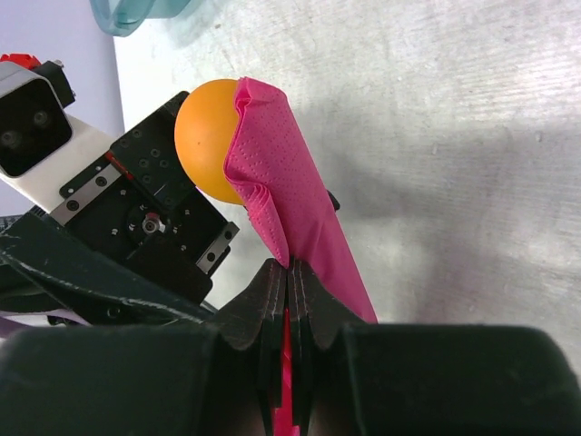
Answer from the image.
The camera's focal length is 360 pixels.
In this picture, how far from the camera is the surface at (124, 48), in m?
About 0.625m from the camera.
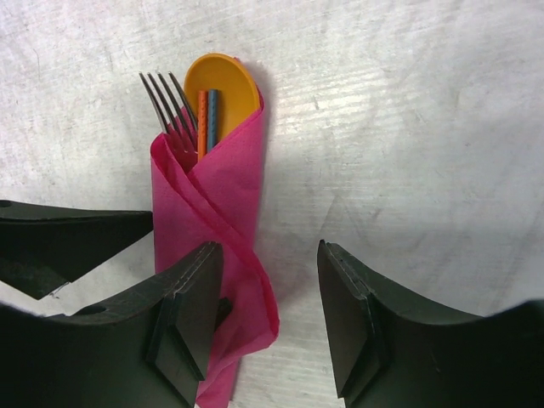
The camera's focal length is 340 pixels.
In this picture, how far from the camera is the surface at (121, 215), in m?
About 0.185m from the camera.
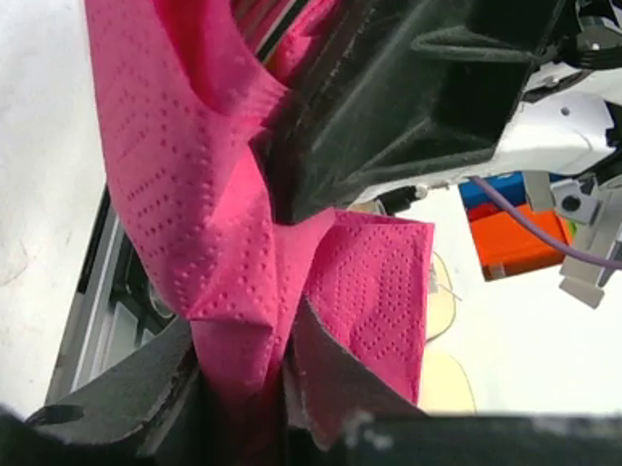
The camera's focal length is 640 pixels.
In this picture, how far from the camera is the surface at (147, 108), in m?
About 0.078m from the camera.
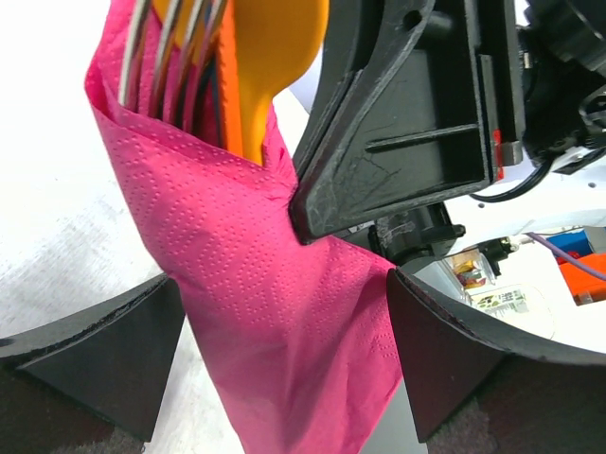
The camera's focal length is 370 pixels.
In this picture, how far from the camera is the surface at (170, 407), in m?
About 0.243m from the camera.
